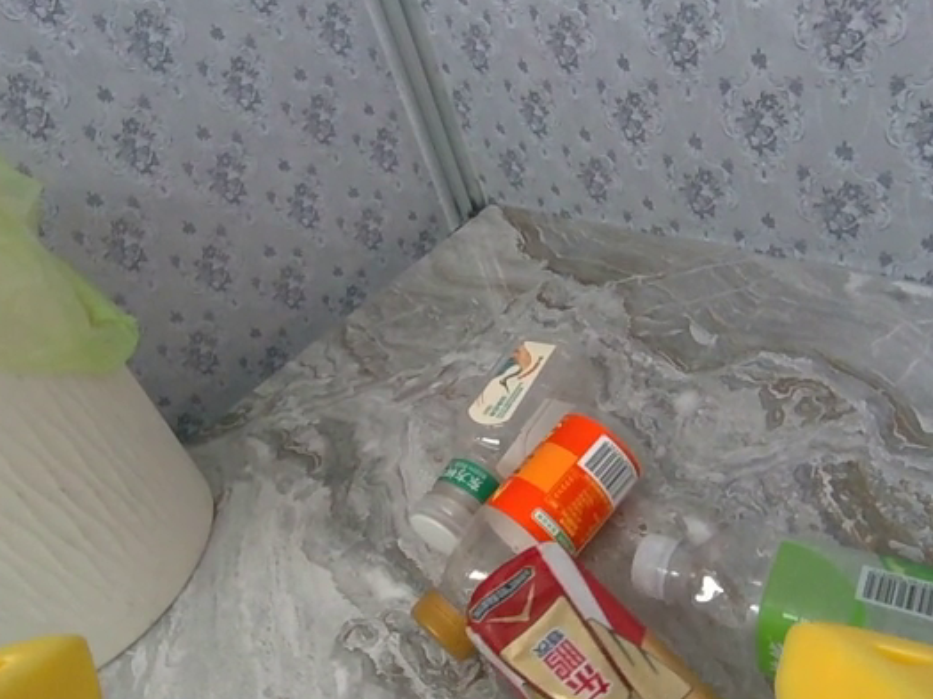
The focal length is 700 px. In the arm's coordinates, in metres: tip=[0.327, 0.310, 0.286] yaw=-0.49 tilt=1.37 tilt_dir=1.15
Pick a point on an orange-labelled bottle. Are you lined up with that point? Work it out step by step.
Orange-labelled bottle: pixel (562, 488)
Where the gripper would land if lowered vertically: below the image
Error right in the image ≈ 0.006 m
Error up in the image ≈ 0.218 m
Image right, in the arm's axes = (cos(yaw), sin(yaw)) = (cos(-0.49), sin(-0.49)) = (0.882, -0.471)
Image up, in the arm's axes = (-sin(yaw), cos(yaw)) = (0.471, 0.882)
Move = error right * image right + error up * image up = 0.006 * (0.882, -0.471) + 0.218 * (0.471, 0.882) = (0.108, 0.189) m
Goal = tip + move = (0.327, 0.310) + (0.108, 0.189) = (0.435, 0.499) m
Length of the move = sqrt(0.108^2 + 0.189^2) = 0.218 m
Lined up (within 0.02 m)? 0.218 >= 0.02, so no
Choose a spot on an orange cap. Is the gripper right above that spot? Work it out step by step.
Orange cap: pixel (441, 623)
Where the gripper would land if lowered vertically: below the image
Error right in the image ≈ -0.073 m
Error up in the image ≈ 0.166 m
Image right, in the arm's axes = (cos(yaw), sin(yaw)) = (cos(-0.49), sin(-0.49)) = (0.882, -0.471)
Image up, in the arm's axes = (-sin(yaw), cos(yaw)) = (0.471, 0.882)
Move = error right * image right + error up * image up = -0.073 * (0.882, -0.471) + 0.166 * (0.471, 0.882) = (0.014, 0.181) m
Goal = tip + move = (0.327, 0.310) + (0.014, 0.181) = (0.341, 0.491) m
Length of the move = sqrt(0.014^2 + 0.181^2) = 0.182 m
Lined up (within 0.02 m)? 0.182 >= 0.02, so no
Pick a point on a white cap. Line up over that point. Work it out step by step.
White cap: pixel (656, 566)
Where the gripper would land if lowered vertically: below the image
Error right in the image ≈ 0.041 m
Error up in the image ≈ 0.166 m
Image right, in the arm's axes = (cos(yaw), sin(yaw)) = (cos(-0.49), sin(-0.49)) = (0.882, -0.471)
Image up, in the arm's axes = (-sin(yaw), cos(yaw)) = (0.471, 0.882)
Move = error right * image right + error up * image up = 0.041 * (0.882, -0.471) + 0.166 * (0.471, 0.882) = (0.114, 0.127) m
Goal = tip + move = (0.327, 0.310) + (0.114, 0.127) = (0.441, 0.437) m
Length of the move = sqrt(0.114^2 + 0.127^2) = 0.171 m
Lined up already (within 0.02 m)? 0.171 >= 0.02, so no
